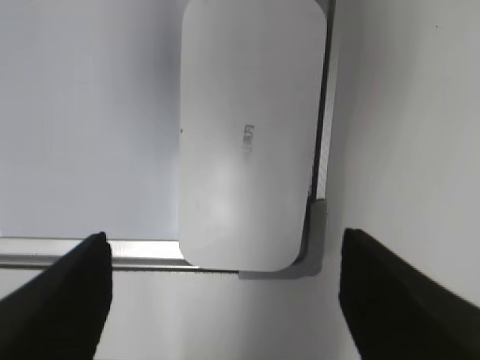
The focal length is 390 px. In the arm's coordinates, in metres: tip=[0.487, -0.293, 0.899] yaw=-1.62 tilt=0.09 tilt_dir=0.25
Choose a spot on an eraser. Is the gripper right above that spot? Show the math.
Eraser: at (246, 131)
Where the gripper would land: (225, 179)
Gap right in the image ~ 0.010 m
Gap up in the image ~ 0.023 m
Image right, in the arm's axes = (cos(yaw), sin(yaw)) = (cos(-1.62), sin(-1.62)) = (-0.049, -0.999)
Image up, in the arm's axes = (-sin(yaw), cos(yaw)) = (0.999, -0.049)
Move = gap right * image right + gap up * image up = 0.010 * (-0.049, -0.999) + 0.023 * (0.999, -0.049) = (0.022, -0.011) m
Target = tip + move = (0.487, -0.293) + (0.022, -0.011) = (0.509, -0.304) m
Distance to move = sqrt(0.022**2 + (-0.011)**2) = 0.025 m
Lined up (within 0.02 m)? 0.025 >= 0.02, so no
